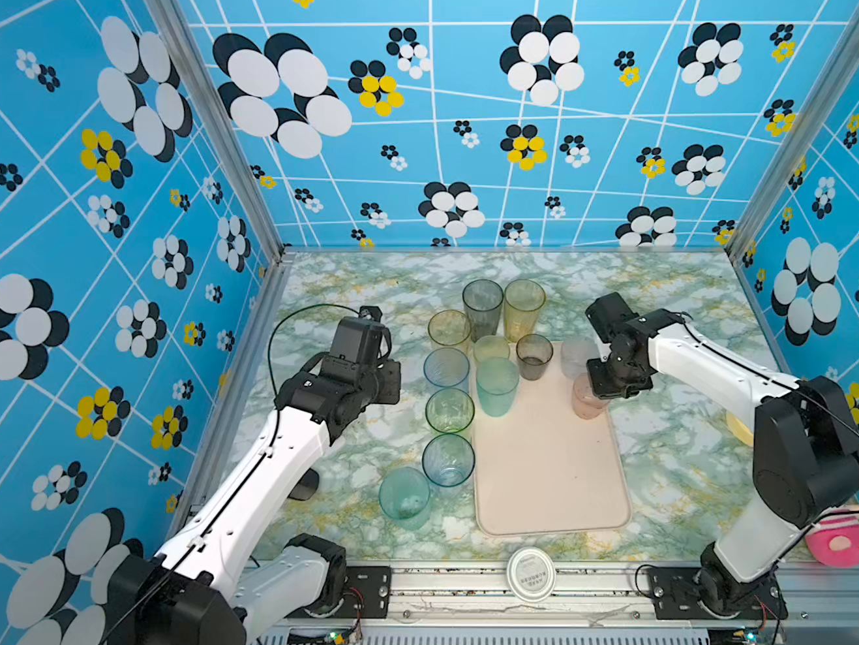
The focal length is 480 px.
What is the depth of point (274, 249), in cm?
123.9
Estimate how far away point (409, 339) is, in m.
1.062
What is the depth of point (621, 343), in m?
0.683
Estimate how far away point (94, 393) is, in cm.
69.8
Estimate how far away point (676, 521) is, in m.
0.822
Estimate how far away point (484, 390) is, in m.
0.860
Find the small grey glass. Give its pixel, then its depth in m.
(534, 350), 0.996 m
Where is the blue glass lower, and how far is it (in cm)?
(447, 464), 85.8 cm
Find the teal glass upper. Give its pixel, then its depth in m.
(498, 385), 0.870 m
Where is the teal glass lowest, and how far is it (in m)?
(406, 496), 0.844 m
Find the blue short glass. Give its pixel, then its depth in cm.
(444, 367), 93.3 cm
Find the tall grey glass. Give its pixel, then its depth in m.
(482, 309), 0.951 m
